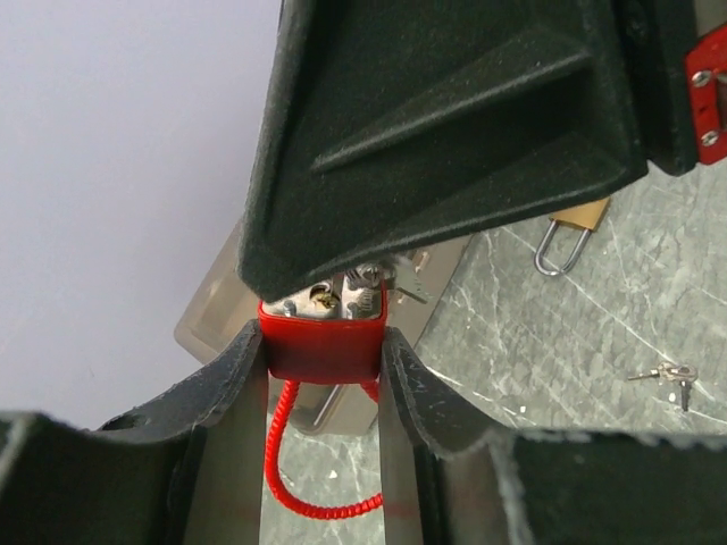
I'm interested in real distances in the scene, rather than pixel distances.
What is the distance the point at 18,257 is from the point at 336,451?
17.96 inches

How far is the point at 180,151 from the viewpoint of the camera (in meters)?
0.655

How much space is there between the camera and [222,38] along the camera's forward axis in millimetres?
648

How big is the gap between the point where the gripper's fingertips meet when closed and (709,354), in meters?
0.472

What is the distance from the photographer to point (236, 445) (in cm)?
7.2

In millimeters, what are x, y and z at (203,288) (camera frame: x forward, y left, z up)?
(590, 194, -20)

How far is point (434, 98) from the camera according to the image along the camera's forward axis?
3.16 inches

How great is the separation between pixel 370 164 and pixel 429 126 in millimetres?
14

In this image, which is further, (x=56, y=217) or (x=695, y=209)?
(x=56, y=217)

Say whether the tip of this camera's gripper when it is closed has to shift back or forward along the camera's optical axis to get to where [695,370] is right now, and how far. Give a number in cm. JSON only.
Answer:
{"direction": "forward", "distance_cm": 32.2}

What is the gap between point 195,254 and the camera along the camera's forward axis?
2.343 feet

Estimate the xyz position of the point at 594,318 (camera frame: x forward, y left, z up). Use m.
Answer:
(0.543, -0.253, -0.051)

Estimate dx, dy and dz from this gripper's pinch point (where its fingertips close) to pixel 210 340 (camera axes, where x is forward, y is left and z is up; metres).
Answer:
(0.407, 0.165, -0.059)

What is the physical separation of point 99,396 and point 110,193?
0.287m

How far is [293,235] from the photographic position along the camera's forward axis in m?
0.098

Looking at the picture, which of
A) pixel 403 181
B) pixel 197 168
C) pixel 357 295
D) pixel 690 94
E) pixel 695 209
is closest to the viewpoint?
pixel 690 94

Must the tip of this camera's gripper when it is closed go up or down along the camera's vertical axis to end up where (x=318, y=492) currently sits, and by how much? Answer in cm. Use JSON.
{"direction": "down", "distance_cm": 26.9}

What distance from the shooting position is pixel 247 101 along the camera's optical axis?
0.700 m

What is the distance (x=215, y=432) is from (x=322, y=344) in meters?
0.061

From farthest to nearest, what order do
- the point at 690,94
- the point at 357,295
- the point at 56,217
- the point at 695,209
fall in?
the point at 56,217 > the point at 695,209 > the point at 357,295 > the point at 690,94

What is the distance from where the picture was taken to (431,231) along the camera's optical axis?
9.4cm

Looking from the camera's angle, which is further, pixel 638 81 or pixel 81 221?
pixel 81 221

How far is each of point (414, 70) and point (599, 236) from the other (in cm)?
56.6

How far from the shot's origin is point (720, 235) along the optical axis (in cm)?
51.0

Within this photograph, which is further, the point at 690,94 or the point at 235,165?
the point at 235,165

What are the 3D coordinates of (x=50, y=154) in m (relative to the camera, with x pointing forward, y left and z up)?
(0.555, 0.362, 0.136)
